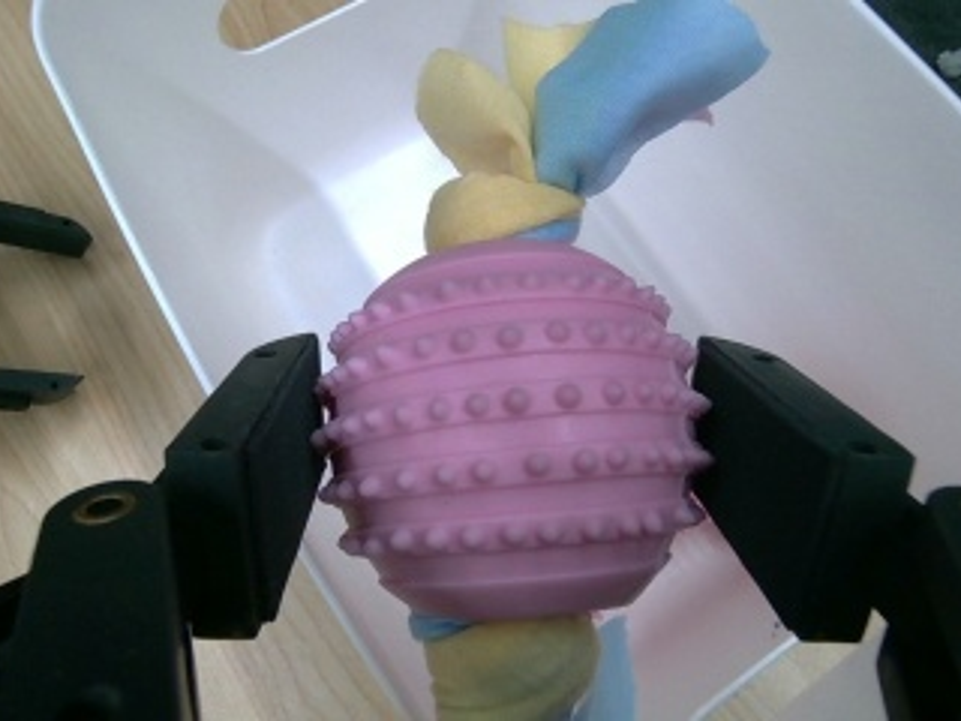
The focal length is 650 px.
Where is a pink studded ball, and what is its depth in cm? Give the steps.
Position in the image: (512, 404)
Opposite edges: (499, 241), (519, 616)
Apparent size = sqrt((519 - 499)**2 + (616 - 241)**2) = 376 px
True size ~ 4.8 cm
Distance from the camera = focal length * true size / apparent size = 650 * 4.8 / 376 = 8.3 cm
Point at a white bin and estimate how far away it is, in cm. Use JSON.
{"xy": [845, 232], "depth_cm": 19.8}
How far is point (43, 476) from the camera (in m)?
0.272
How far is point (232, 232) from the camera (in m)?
0.275
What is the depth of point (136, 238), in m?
0.143
